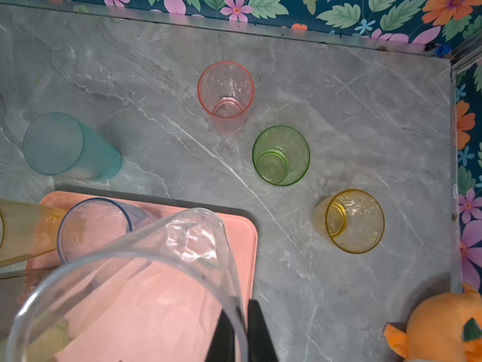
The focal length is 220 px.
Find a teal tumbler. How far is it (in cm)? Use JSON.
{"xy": [66, 150], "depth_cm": 28.0}
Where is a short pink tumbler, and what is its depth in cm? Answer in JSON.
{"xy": [230, 95], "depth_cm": 40.5}
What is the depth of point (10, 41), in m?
0.418
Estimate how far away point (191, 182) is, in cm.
39.5
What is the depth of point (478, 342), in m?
0.325
